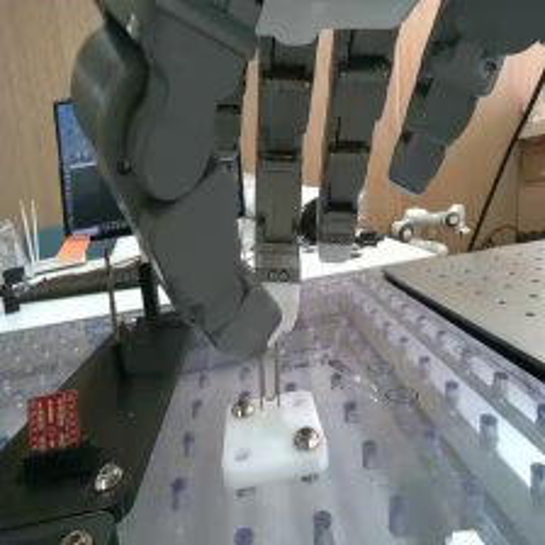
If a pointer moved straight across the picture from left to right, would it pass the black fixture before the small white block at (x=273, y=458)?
yes

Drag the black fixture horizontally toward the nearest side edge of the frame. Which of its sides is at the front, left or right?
left

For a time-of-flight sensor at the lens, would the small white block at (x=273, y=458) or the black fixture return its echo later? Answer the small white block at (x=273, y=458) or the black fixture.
the black fixture

